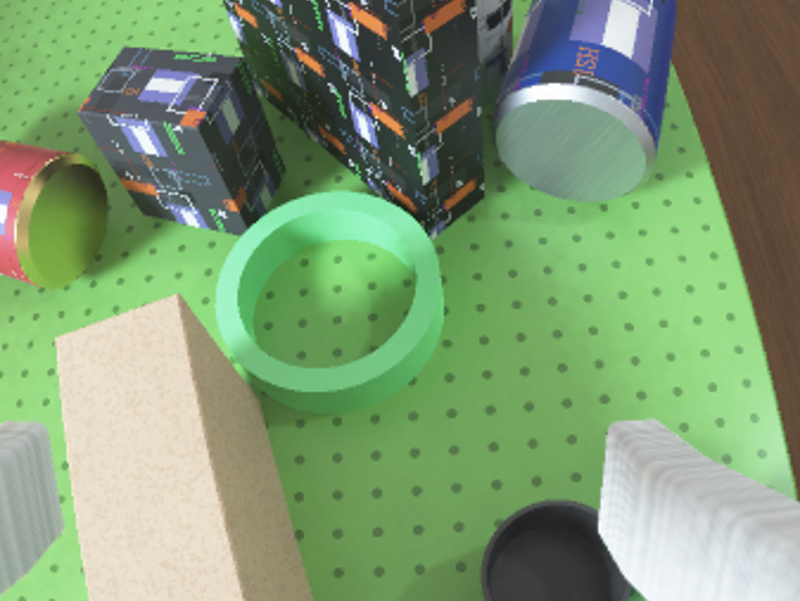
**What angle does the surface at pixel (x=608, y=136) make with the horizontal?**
90°

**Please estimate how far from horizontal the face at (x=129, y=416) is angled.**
0°

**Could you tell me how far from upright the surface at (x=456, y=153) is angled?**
0°

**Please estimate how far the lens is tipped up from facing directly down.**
29°

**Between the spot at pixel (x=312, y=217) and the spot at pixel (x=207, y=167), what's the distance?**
5 cm

